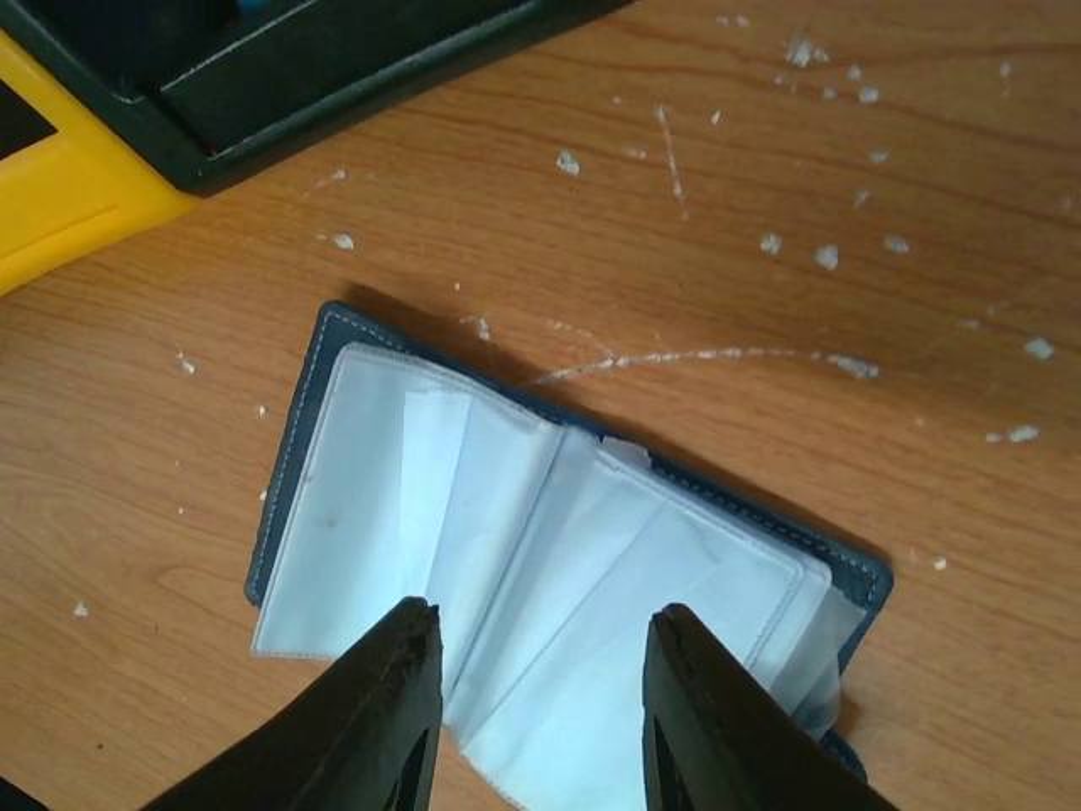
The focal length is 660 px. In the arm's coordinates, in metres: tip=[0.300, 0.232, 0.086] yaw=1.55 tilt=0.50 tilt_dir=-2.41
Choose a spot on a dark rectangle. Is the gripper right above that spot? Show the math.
Dark rectangle: pixel (24, 125)
Going straight down, the gripper lands at: (650, 506)
Offset right in the image ~ -0.140 m
Offset up in the image ~ 0.091 m
Image right, in the arm's axes = (cos(yaw), sin(yaw)) = (cos(1.55), sin(1.55)) = (0.021, 1.000)
Image up, in the arm's axes = (-sin(yaw), cos(yaw)) = (-1.000, 0.021)
Move = offset right * image right + offset up * image up = -0.140 * (0.021, 1.000) + 0.091 * (-1.000, 0.021) = (-0.094, -0.138) m
Goal = tip + move = (0.300, 0.232) + (-0.094, -0.138) = (0.206, 0.094) m
Length of the move = sqrt((-0.094)**2 + (-0.138)**2) = 0.167 m
Lined up (within 0.02 m)? 0.167 >= 0.02, so no
